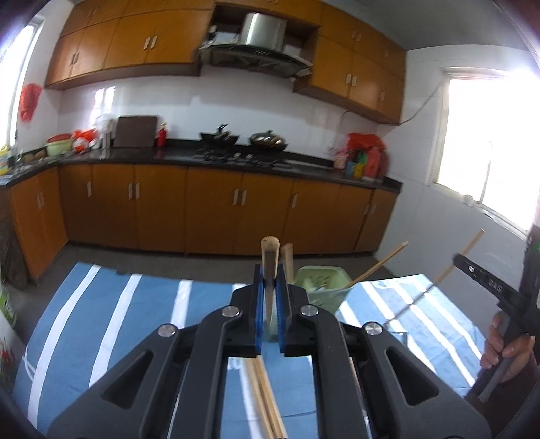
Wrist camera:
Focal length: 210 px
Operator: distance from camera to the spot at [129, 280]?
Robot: It's about 407 mm away.
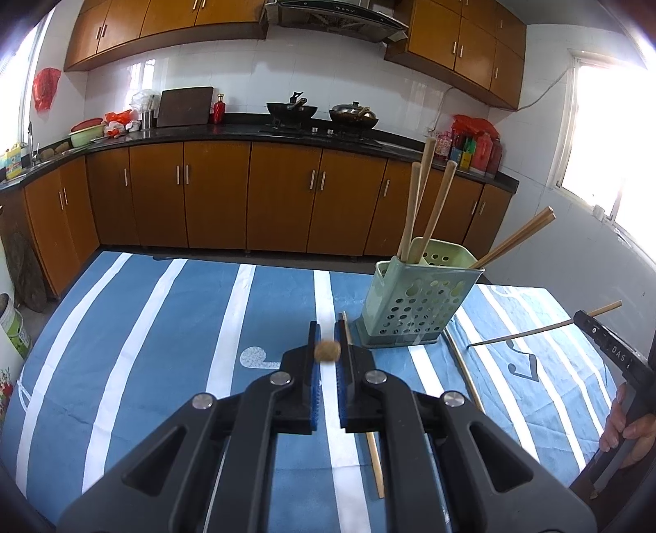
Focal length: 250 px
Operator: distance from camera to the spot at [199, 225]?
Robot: It's about 1364 mm away.
